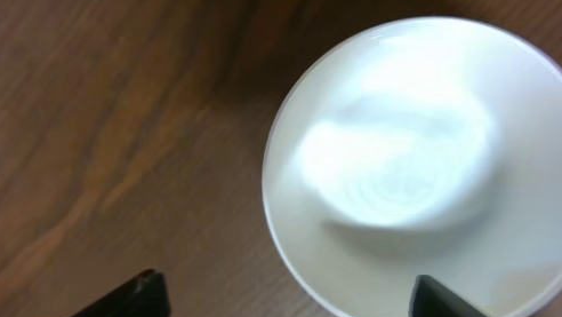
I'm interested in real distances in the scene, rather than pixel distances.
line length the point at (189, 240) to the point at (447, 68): 0.154 metres
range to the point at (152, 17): 0.195 metres
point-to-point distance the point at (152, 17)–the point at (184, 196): 0.095 metres
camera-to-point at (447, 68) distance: 0.165 metres
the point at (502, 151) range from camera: 0.169 metres
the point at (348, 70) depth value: 0.171 metres
